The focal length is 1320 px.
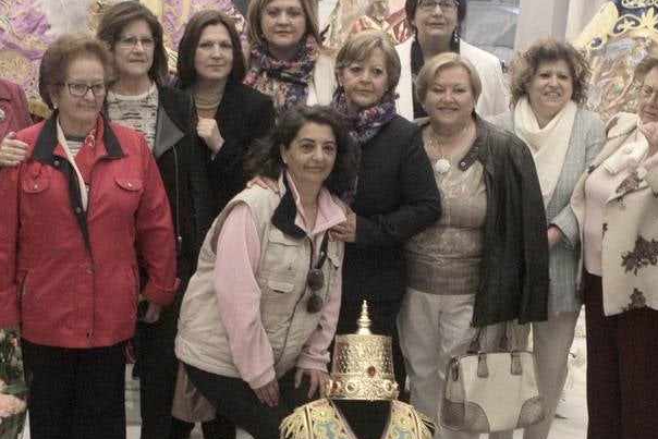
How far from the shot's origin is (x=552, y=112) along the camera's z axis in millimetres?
4608

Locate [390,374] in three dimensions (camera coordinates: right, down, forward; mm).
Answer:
(155, 393, 3369)

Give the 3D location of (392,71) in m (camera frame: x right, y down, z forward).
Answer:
(0.20, -0.46, 4.11)

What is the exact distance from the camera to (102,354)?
403 cm

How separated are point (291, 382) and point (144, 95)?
105cm

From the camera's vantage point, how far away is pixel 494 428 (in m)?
4.16

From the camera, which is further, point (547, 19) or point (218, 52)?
point (547, 19)

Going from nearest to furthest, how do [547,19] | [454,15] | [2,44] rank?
[454,15] < [2,44] < [547,19]

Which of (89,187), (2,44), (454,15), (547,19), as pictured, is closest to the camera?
(89,187)

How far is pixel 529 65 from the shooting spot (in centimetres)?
457

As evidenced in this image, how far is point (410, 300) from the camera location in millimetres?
4306

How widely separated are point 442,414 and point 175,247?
1.00 metres

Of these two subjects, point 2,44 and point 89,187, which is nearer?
point 89,187

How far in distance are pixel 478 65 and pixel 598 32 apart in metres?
1.57

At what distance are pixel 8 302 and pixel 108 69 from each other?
2.51ft

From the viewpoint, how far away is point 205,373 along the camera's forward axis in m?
3.95

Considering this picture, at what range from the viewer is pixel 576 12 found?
10722mm

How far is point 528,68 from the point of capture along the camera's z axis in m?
4.58

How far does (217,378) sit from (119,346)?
35 centimetres

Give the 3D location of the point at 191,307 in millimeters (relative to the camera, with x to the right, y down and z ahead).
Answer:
(-414, 265, 3954)

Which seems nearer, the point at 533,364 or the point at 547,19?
the point at 533,364

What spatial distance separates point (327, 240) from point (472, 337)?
26.1 inches

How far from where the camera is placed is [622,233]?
4.34 m
